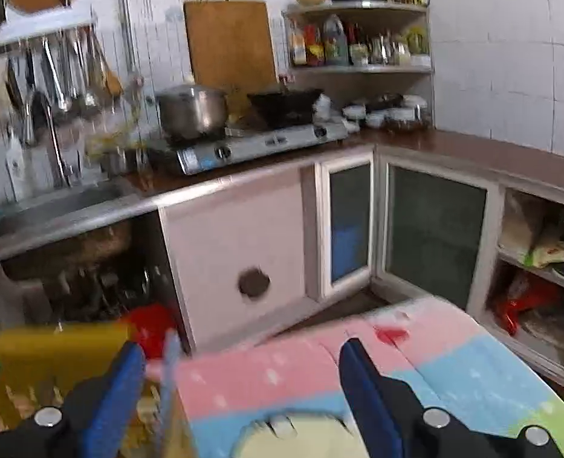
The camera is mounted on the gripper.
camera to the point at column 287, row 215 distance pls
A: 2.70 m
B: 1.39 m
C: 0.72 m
B
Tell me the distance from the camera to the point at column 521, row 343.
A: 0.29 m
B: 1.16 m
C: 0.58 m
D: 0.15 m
B
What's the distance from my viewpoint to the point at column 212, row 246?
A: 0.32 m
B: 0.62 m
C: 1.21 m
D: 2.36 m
C
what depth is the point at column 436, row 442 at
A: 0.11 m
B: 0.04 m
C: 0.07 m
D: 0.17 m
C
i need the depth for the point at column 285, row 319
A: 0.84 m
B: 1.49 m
B
